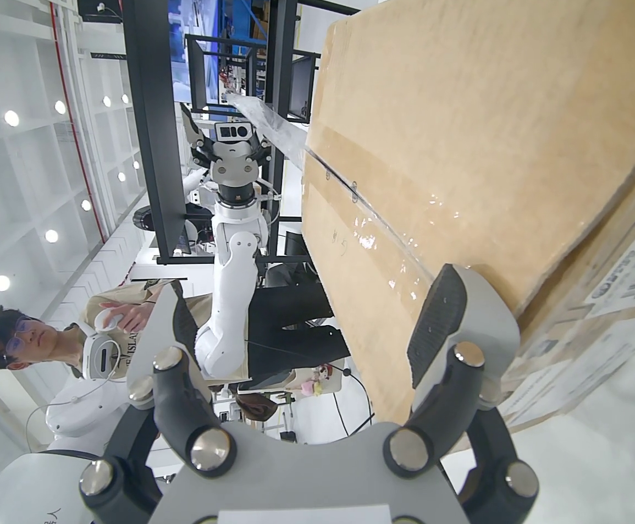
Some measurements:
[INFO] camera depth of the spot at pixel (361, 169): 19 cm
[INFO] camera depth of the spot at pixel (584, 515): 18 cm
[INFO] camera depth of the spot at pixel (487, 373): 7 cm
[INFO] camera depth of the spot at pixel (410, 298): 14 cm
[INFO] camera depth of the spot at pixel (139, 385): 8 cm
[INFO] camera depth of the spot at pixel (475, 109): 9 cm
